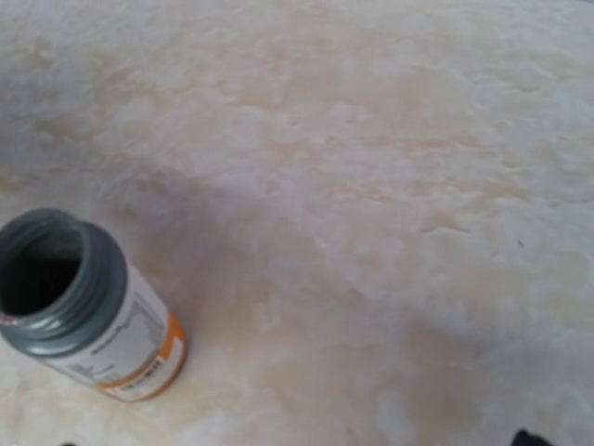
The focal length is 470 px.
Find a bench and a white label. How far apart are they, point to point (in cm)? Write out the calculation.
Bench: pixel (390, 186), depth: about 26.9 cm
White label: pixel (130, 338), depth: about 16.6 cm
Gap across the image: about 13.2 cm
Depth gap = 26.9 - 16.6 = 10.3 cm
Straight-line distance = sqrt(gap across the image^2 + depth gap^2) = sqrt(13.2^2 + 10.3^2) = 16.7 cm
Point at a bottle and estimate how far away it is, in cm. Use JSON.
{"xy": [88, 315], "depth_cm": 14.2}
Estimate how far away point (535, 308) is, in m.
0.23
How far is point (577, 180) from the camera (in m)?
0.26
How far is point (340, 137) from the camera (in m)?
0.29
